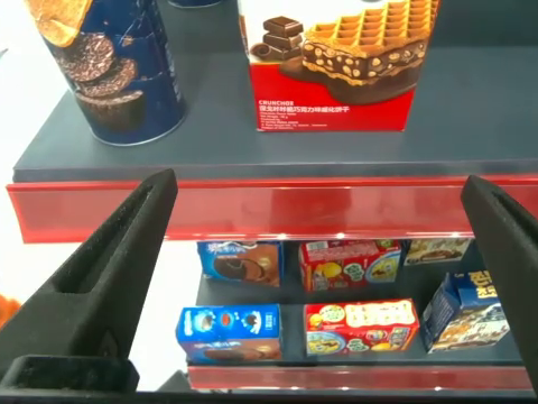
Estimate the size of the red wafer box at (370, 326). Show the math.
Physical span ~ 15.1 cm
Edges: (306, 329), (418, 324)
Apparent span = sqrt((418 - 306)**2 + (329 - 324)**2) = 112 px
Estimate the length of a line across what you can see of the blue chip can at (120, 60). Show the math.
Physical span ~ 5.9 cm
Edges: (66, 77), (168, 46)
Apparent span = sqrt((168 - 66)**2 + (77 - 46)**2) = 107 px
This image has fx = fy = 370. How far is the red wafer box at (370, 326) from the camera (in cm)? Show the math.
Depth = focal length * physical span / apparent span = 370 * 15.1 / 112 = 49.9 cm
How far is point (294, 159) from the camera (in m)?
0.215
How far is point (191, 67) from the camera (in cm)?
28.1
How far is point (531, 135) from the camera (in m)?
0.224
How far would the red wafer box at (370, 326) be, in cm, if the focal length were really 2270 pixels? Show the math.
Depth = focal length * physical span / apparent span = 2270 * 15.1 / 112 = 306.0 cm
